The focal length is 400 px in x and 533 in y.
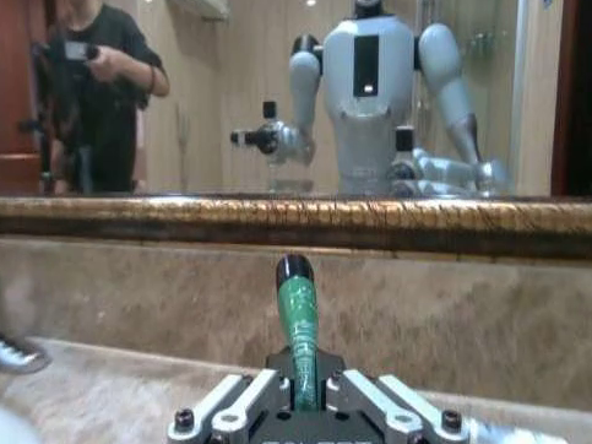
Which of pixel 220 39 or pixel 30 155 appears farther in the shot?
pixel 220 39

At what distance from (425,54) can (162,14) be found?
1661mm

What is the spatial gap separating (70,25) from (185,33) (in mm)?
1094

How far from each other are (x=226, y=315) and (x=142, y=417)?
0.141m

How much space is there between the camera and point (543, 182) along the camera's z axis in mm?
1620

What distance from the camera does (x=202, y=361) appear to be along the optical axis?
0.553m

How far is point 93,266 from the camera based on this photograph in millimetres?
582

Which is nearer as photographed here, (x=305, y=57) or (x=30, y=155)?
(x=305, y=57)

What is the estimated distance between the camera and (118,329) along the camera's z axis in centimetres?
58.4

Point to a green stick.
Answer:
(297, 325)

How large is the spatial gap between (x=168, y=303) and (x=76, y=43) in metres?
1.226

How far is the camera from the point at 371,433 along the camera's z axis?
135 mm

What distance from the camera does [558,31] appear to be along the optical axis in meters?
1.554

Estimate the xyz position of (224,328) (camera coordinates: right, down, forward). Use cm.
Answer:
(-9.8, 10.9, 53.9)

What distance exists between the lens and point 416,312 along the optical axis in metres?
0.474

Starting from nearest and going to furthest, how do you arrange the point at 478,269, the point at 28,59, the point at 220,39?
the point at 478,269, the point at 28,59, the point at 220,39

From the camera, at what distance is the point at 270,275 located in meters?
0.515

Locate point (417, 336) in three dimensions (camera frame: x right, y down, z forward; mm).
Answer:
(144, 103, 476)
